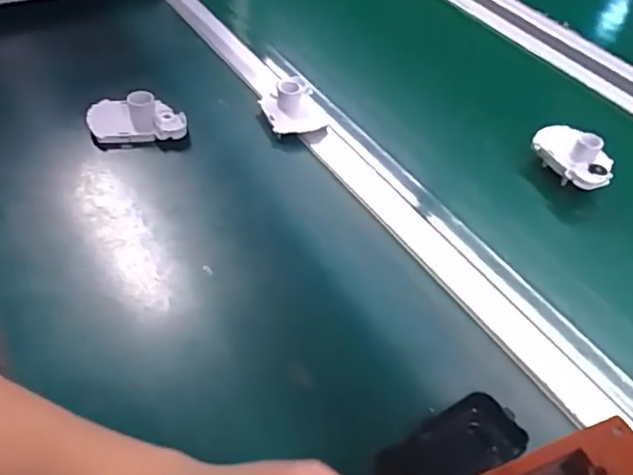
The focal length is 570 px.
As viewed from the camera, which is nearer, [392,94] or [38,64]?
[38,64]

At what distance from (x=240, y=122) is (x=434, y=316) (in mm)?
313

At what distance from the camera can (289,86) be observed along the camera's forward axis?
659mm

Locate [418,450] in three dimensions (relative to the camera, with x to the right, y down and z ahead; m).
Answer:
(0.074, 0.154, 0.409)

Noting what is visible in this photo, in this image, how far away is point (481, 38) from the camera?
92.2 cm

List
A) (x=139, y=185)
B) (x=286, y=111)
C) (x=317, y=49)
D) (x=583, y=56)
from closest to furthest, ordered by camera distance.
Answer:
1. (x=139, y=185)
2. (x=286, y=111)
3. (x=583, y=56)
4. (x=317, y=49)

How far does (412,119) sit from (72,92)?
0.599 m

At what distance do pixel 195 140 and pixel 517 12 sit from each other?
0.645 m

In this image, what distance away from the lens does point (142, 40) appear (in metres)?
0.812

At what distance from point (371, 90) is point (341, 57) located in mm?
95

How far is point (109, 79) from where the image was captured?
78.7 cm

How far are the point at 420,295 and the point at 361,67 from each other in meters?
0.723

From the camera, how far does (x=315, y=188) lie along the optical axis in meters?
0.579

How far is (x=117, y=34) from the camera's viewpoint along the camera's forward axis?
2.617 ft

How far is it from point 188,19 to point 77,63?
17.0cm

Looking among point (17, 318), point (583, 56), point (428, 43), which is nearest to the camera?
point (17, 318)

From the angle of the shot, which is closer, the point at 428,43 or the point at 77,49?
the point at 77,49

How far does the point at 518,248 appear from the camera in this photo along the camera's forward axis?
896 millimetres

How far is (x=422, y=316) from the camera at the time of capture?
0.520 meters

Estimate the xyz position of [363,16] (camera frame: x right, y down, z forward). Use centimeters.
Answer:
(8.8, -41.9, 108.4)

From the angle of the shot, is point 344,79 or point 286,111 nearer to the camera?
point 286,111

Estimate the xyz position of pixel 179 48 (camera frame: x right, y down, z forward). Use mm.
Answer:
(-194, -267, 815)

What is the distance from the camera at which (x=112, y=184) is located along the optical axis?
1.954 ft
